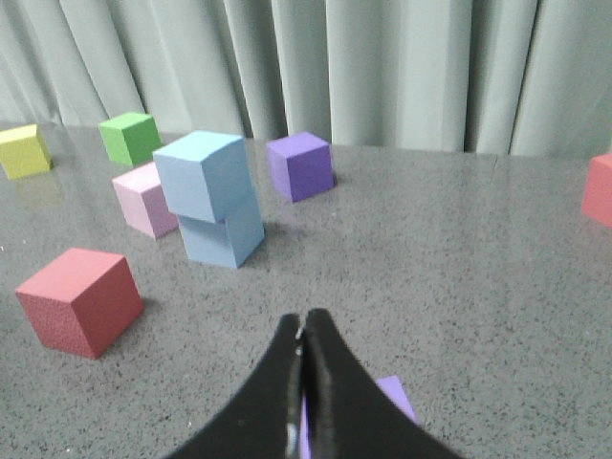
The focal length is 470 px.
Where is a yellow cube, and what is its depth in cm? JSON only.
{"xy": [24, 153], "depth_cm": 73.5}
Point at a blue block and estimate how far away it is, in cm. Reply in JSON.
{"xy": [203, 167], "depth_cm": 40.3}
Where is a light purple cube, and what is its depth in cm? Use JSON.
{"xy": [300, 157], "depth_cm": 55.5}
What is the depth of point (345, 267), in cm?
45.3
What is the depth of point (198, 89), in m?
0.785
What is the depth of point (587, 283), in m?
0.396
